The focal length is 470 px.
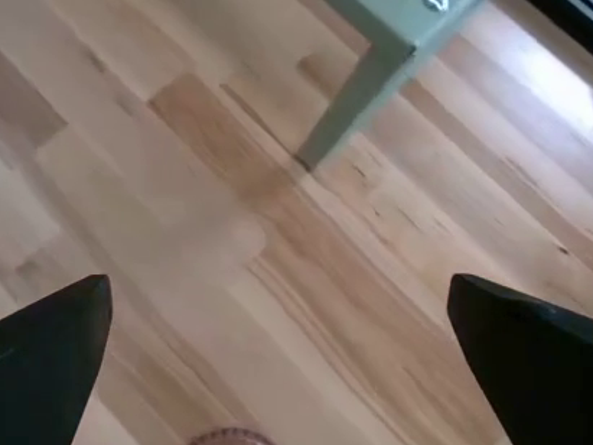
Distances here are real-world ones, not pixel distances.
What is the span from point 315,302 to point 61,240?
0.497 feet

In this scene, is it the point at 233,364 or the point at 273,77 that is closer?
the point at 233,364

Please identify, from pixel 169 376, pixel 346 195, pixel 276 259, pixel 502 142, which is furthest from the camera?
pixel 502 142

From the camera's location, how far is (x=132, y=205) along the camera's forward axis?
0.269m

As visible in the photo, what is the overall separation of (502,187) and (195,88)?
0.701 ft

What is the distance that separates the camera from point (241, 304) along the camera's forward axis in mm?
269

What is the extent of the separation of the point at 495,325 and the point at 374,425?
0.197 m

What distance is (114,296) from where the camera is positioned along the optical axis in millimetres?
254

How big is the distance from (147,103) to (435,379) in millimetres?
241

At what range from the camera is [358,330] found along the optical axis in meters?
0.281

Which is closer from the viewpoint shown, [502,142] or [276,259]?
[276,259]

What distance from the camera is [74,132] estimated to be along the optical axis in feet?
0.893

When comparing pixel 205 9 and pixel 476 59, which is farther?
pixel 476 59

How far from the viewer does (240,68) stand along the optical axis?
308 mm

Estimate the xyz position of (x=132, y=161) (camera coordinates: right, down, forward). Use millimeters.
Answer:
(-101, -37, 276)

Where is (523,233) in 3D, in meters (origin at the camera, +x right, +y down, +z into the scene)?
(0.146, 0.007, 0.321)

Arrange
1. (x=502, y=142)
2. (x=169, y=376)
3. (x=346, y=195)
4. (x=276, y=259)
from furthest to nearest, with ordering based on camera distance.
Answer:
(x=502, y=142)
(x=346, y=195)
(x=276, y=259)
(x=169, y=376)

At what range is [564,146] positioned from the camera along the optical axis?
0.346 meters

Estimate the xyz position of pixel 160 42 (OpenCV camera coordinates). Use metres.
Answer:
(-0.091, -0.120, 0.301)

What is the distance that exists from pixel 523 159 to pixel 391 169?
3.77 inches

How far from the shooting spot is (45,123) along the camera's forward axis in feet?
0.884

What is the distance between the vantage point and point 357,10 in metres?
0.173

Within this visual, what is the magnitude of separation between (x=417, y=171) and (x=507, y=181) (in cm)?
6.3
